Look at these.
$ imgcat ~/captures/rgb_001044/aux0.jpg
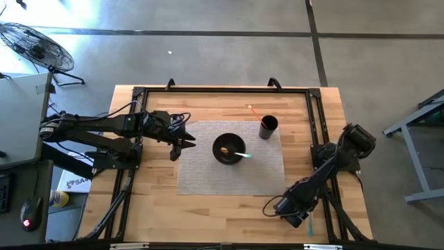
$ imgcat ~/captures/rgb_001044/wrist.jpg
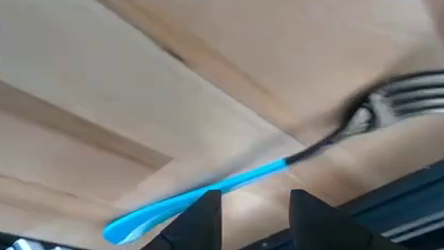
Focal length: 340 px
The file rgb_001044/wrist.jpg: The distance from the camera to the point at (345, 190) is one hundred forty millimetres.
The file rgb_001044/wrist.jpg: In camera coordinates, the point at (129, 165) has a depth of one hundred twelve millimetres.
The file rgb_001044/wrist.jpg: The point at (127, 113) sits ninety-two millimetres from the camera.
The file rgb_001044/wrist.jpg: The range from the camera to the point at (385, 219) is one hundred forty-six millimetres.
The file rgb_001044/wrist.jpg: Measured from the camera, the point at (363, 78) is eighty-nine millimetres away.
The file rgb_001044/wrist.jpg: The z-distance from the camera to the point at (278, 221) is one hundred fifty-eight millimetres.
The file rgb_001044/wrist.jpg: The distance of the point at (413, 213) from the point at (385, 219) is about eleven millimetres.
